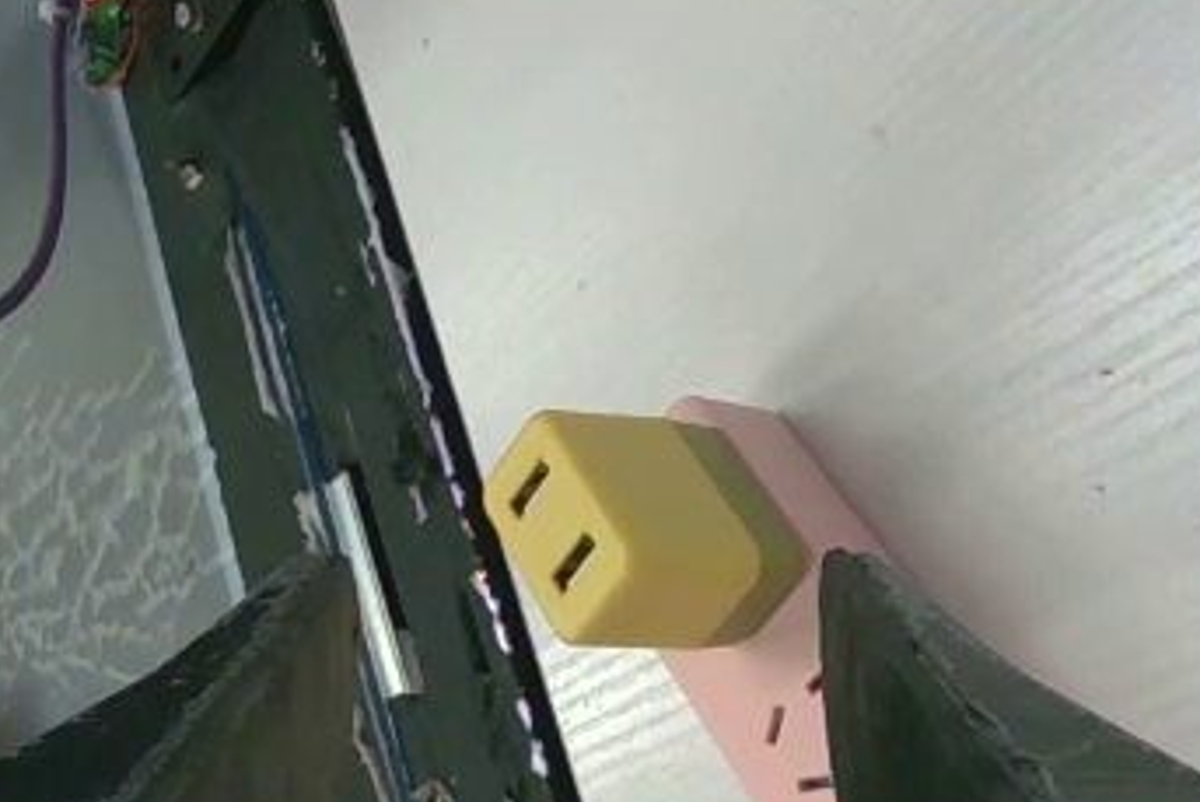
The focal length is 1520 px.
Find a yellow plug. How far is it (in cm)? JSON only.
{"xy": [652, 544], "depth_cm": 25.7}
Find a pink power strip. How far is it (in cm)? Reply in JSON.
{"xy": [753, 684], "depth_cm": 28.7}
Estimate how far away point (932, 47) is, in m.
0.296
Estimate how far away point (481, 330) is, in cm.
40.3
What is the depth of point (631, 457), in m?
0.274
